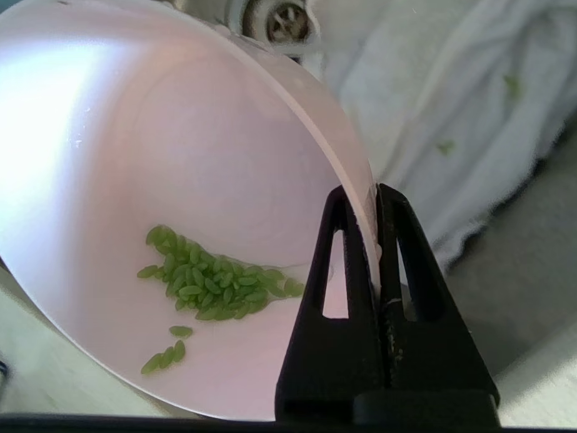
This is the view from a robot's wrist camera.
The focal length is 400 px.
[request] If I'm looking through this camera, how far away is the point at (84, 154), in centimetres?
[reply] 18.9 centimetres
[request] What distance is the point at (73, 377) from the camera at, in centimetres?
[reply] 40.0 centimetres
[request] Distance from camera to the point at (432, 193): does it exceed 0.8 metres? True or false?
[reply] False
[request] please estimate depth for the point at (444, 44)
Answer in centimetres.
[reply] 30.1 centimetres
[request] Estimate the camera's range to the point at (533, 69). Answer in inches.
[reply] 11.0 inches
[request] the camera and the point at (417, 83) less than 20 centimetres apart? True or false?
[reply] False
